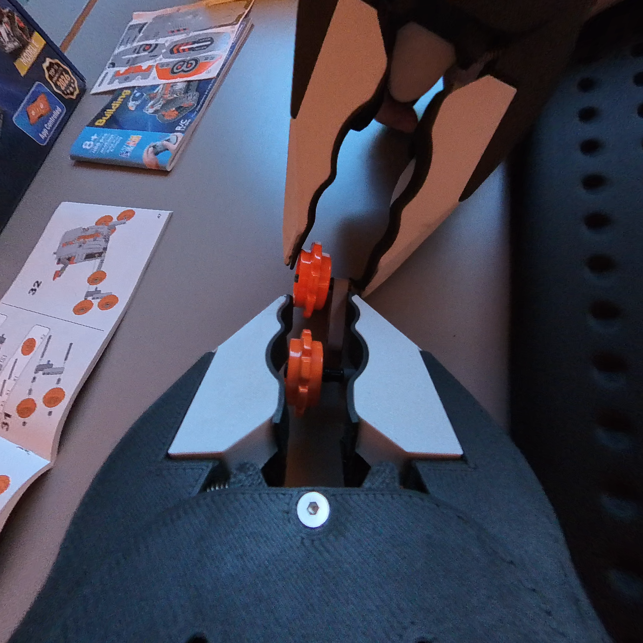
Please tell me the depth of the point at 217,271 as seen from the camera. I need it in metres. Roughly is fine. 0.18 metres, roughly.
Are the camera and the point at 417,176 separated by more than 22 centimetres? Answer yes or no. No.
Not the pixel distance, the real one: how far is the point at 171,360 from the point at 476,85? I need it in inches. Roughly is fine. My estimate is 8 inches.
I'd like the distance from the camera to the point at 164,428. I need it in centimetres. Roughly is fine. Depth: 7 centimetres.
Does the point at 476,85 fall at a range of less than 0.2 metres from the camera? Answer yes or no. Yes.
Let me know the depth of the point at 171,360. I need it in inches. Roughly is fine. That's 7 inches.
